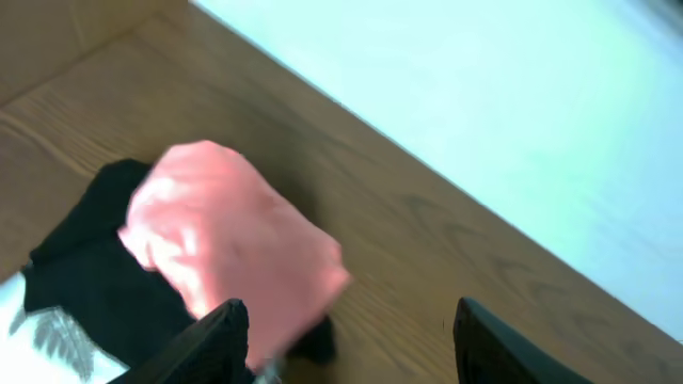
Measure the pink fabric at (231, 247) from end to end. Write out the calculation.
Real size ≈ 20.1 cm
Endpoints: (151, 173), (314, 324)
Size in the image = √((314 − 151)² + (324 − 173)²) = 222 px
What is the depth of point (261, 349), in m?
0.278
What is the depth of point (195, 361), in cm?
7.1
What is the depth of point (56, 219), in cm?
38.3
